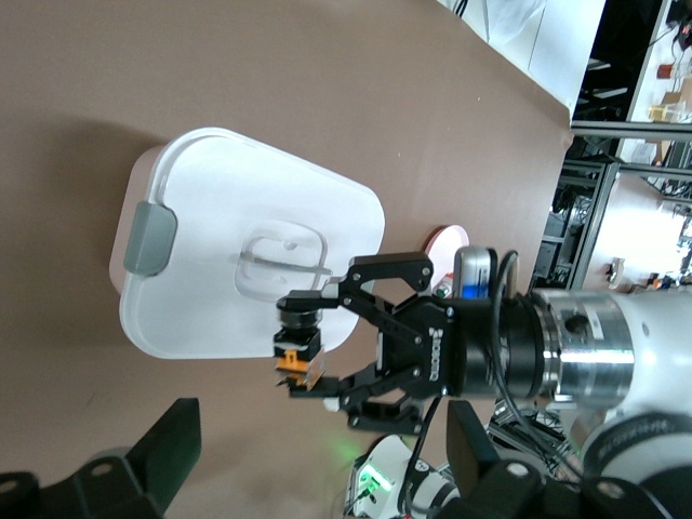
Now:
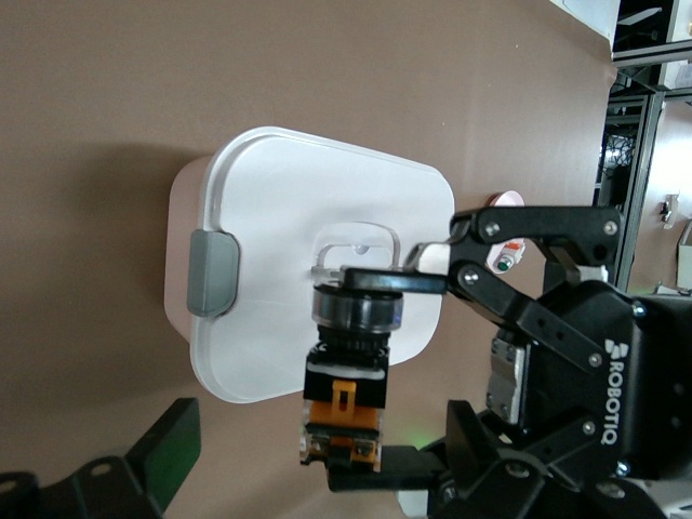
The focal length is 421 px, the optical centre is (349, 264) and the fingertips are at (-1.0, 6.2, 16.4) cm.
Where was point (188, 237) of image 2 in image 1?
[135, 206]
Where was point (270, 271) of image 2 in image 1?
[203, 248]
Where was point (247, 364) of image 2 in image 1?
[168, 322]
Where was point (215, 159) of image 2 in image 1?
[168, 147]
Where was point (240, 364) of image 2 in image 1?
[162, 321]
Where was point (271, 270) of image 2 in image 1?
[204, 247]
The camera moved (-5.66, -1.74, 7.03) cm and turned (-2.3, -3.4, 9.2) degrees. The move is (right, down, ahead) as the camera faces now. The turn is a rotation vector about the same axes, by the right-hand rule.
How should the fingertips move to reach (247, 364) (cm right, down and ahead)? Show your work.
Match in image 1: (168, 322)
Lens distortion: small
With the camera's turn undone = (168, 322) rotated by (2.3, 3.4, -9.2) degrees = (208, 329)
Disparity in x = 208 − 247 = -39 px
Pixels from centre = 208 − 349 = -141 px
Depth = (focal length × move right − pixels from centre × move ahead) / disparity = (421 × (-5.66) − (-141) × 7.03) / (-39) = (-2382.86 − (-991.23)) / (-39) = -1391.63 / (-39) = 35.7 cm
Right of the camera ≈ -8.7 cm
Down from the camera ≈ 8.6 cm
Offset = (right, down, depth) − fingertips = (-8.7, 8.6, 35.7) − (-1.0, 6.2, 16.4) = (-7.7, 2.4, 19.3) cm
Would closing now pinch that exact spot? no
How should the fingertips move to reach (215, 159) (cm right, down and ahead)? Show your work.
Match in image 1: (168, 147)
Lens distortion: small
With the camera's turn undone = (168, 147) rotated by (2.3, 3.4, -9.2) degrees = (178, 160)
Disparity in x = 178 − 215 = -37 px
Pixels from centre = 178 − 349 = -171 px
Depth = (focal length × move right − pixels from centre × move ahead) / disparity = (421 × (-5.66) − (-171) × 7.03) / (-37) = (-2382.86 − (-1202.13)) / (-37) = -1180.73 / (-37) = 31.9 cm
Right of the camera = (x − centre x) × depth / focal length = (215 − 349) × 31.9 / 421 = -10.2 cm
Down from the camera = (y − centre y) × depth / focal length = (159 − 264) × 31.9 / 421 = -8.0 cm
Offset = (right, down, depth) − fingertips = (-10.2, -8.0, 31.9) − (-1.0, 6.2, 16.4) = (-9.2, -14.2, 15.5) cm
Would closing now pinch that exact spot? no
